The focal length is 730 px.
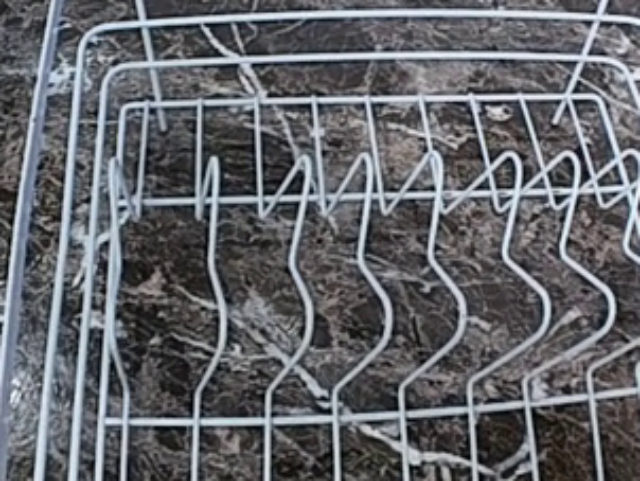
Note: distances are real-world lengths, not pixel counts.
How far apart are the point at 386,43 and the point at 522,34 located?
92 mm

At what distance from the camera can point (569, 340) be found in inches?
14.11

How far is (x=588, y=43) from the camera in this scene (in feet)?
1.434

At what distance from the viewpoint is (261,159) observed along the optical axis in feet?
1.289

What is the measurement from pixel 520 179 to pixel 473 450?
151mm

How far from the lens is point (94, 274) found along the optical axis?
35.5 centimetres

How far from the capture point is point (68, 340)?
340 mm

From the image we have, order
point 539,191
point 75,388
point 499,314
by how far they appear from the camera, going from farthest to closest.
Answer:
point 539,191, point 499,314, point 75,388

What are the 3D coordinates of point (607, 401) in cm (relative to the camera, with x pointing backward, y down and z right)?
(-34.5, 8.1, 14.6)

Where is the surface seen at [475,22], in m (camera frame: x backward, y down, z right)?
(-0.450, -0.138, 0.104)

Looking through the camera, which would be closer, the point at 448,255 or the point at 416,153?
the point at 448,255

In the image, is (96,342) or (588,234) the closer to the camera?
(96,342)

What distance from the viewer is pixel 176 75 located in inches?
16.41

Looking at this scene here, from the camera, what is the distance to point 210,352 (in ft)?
1.128

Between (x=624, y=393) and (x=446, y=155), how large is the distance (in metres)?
0.161

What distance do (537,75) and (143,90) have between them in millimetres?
242

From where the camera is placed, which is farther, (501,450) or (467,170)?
(467,170)

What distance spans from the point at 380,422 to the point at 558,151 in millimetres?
189

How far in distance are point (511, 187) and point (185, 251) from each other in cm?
18.1

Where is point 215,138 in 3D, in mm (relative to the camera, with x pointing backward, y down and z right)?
(-398, -56, -58)

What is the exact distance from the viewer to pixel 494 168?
0.400m

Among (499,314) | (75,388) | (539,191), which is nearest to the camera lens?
(75,388)

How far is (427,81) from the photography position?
0.425 metres
